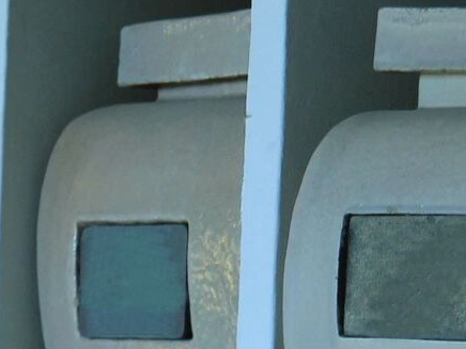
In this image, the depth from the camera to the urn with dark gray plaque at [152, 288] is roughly 199.9cm.
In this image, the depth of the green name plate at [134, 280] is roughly 200.6cm.
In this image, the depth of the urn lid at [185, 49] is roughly 204.4cm.
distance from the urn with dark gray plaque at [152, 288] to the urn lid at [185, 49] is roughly 13.9cm
